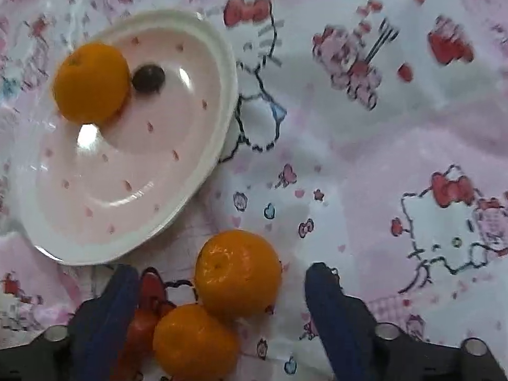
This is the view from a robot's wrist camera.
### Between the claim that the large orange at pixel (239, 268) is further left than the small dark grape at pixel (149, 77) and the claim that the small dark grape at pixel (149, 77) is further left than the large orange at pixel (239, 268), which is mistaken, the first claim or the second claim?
The first claim.

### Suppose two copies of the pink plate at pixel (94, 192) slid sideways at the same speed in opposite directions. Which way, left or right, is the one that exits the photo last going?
Right.

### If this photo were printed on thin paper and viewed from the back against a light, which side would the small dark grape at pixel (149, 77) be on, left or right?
Right.

